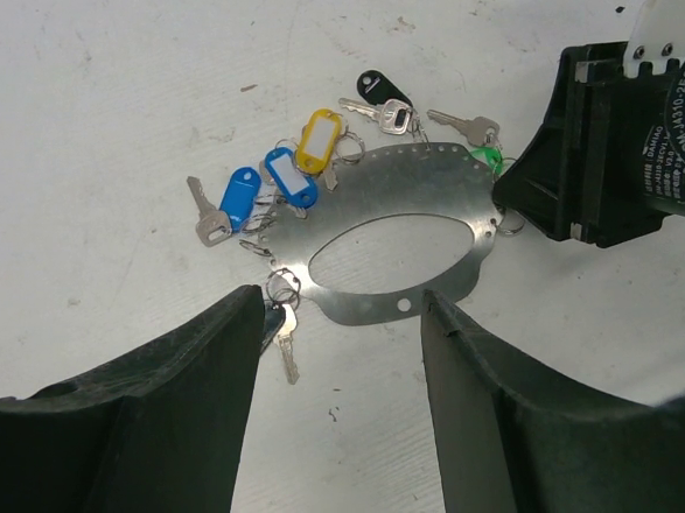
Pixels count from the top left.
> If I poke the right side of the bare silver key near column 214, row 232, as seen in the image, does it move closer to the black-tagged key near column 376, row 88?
No.
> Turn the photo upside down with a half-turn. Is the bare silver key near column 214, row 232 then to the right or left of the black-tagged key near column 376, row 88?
Right.
